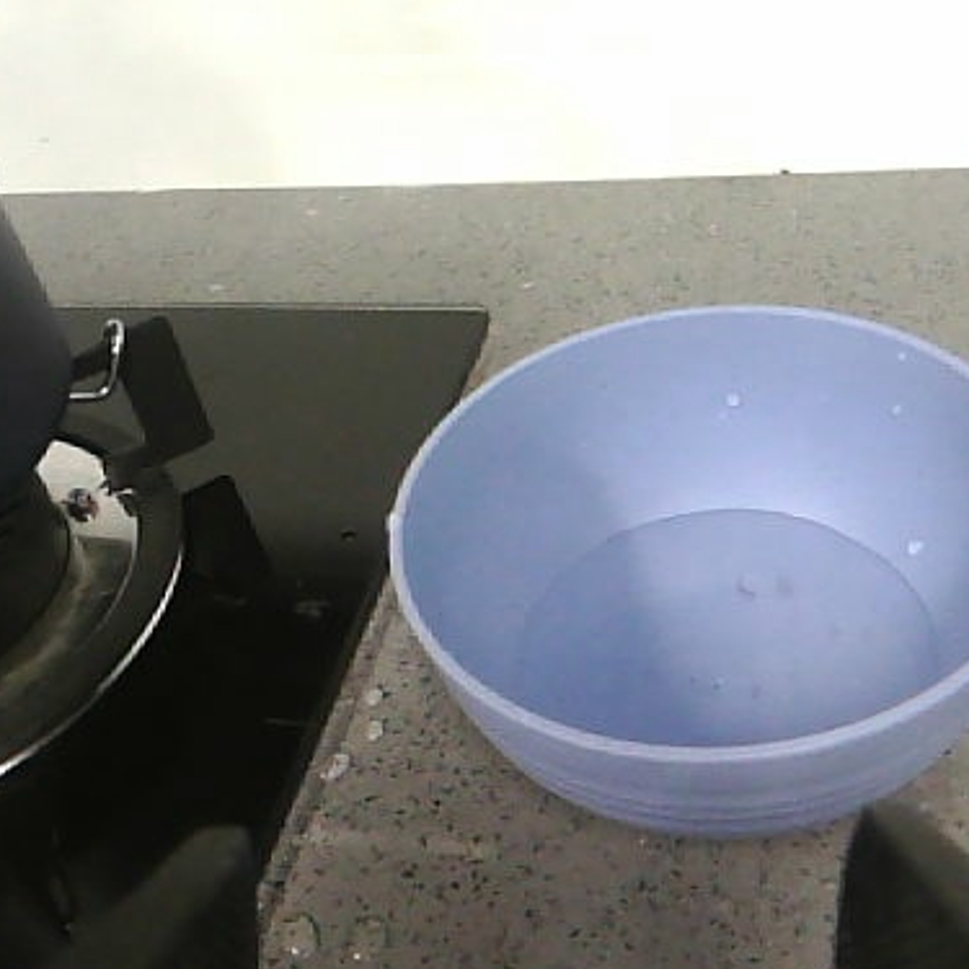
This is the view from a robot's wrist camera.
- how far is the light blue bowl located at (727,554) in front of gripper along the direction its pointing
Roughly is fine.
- Close to 22 cm.
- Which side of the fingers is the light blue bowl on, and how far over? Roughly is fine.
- Estimate: 5 cm right.
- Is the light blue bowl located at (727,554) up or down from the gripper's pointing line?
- The gripper should go down.
